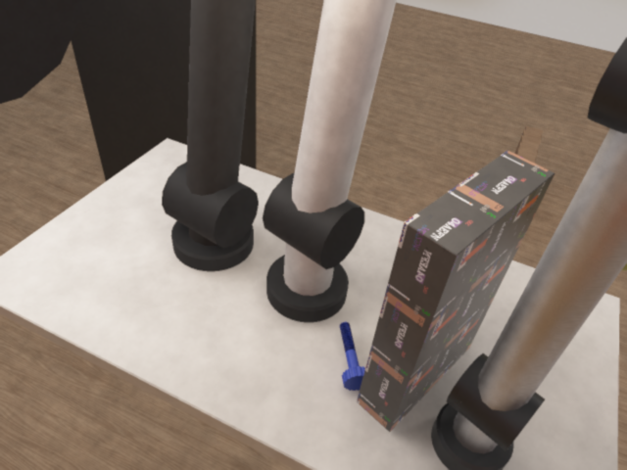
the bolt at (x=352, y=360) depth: 68.5 cm.
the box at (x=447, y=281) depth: 44.9 cm.
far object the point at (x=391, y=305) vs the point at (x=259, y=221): The point at (x=259, y=221).
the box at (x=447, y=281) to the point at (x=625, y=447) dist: 159.1 cm.
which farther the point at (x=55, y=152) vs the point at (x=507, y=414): The point at (x=55, y=152).
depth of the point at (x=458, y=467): 59.2 cm.
